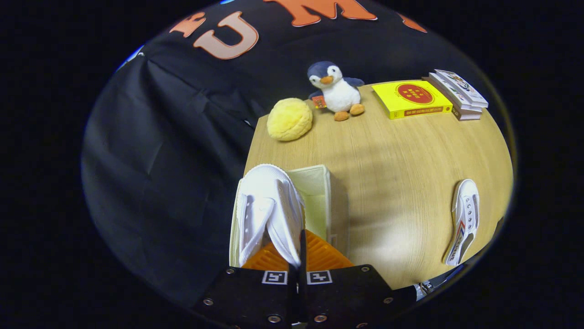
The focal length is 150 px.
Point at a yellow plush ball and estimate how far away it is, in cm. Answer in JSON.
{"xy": [289, 119], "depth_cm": 43.3}
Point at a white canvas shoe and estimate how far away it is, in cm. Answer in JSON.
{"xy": [267, 208], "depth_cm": 12.2}
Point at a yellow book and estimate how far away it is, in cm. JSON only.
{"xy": [411, 98], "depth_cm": 31.8}
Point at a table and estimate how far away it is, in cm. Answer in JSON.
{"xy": [401, 155], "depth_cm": 31.9}
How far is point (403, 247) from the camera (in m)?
0.227
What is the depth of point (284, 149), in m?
0.532
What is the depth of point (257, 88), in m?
0.699
